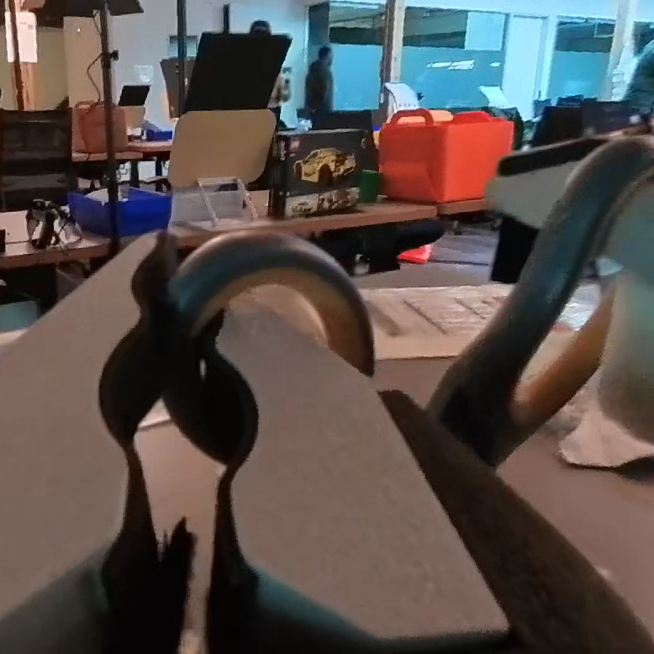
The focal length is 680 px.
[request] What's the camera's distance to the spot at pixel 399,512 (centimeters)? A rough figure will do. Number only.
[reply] 8
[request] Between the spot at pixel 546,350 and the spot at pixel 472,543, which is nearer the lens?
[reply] spot at pixel 472,543
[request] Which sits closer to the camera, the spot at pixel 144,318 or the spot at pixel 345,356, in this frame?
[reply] spot at pixel 144,318
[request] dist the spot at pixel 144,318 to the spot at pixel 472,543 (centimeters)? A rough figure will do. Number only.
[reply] 6
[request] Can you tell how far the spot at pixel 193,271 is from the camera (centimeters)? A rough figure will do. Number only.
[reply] 11
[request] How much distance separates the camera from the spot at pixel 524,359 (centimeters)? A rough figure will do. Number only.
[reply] 17
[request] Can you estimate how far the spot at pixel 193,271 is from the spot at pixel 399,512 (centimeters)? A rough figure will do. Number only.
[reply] 6
